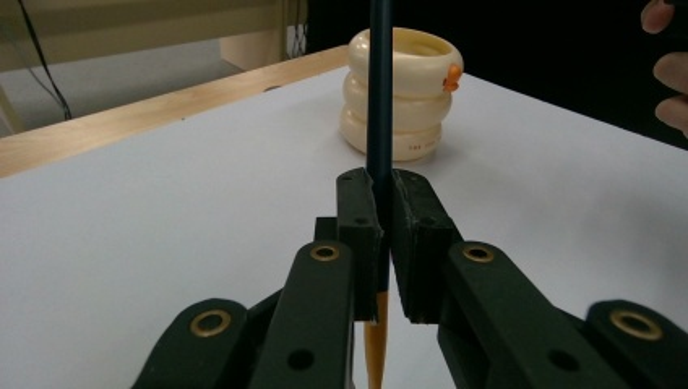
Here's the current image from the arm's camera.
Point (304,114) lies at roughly 39.0 centimetres from the camera.
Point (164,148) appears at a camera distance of 31.5 centimetres.
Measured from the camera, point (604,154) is 39.0 centimetres away.
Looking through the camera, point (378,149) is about 10.3 centimetres away.
